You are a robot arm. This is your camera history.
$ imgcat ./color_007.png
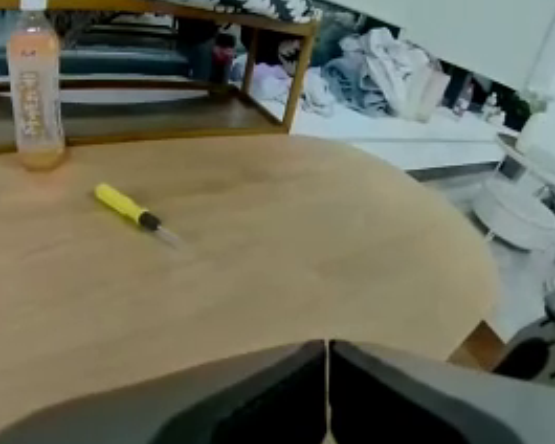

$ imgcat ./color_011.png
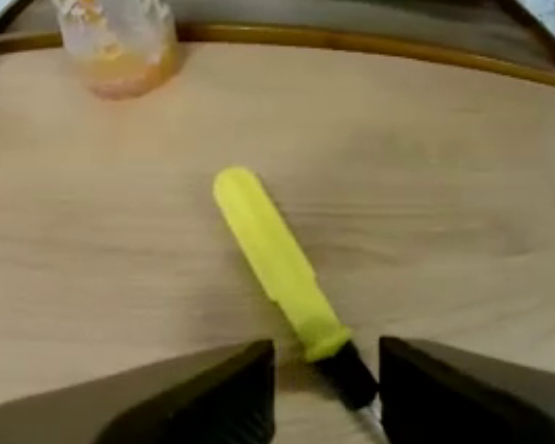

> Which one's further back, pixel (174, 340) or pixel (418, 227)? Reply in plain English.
Pixel (418, 227).
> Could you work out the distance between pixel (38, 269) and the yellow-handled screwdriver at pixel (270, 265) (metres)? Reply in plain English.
Approximately 0.104 metres.
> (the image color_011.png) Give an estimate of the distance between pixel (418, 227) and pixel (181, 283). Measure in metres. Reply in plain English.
About 0.111 metres apart.
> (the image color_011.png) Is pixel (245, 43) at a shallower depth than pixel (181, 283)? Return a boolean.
False
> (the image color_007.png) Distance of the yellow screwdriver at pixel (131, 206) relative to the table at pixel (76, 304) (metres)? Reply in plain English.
Estimated: 0.131 metres.
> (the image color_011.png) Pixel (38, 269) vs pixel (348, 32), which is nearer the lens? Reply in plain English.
Pixel (38, 269) sits closer.
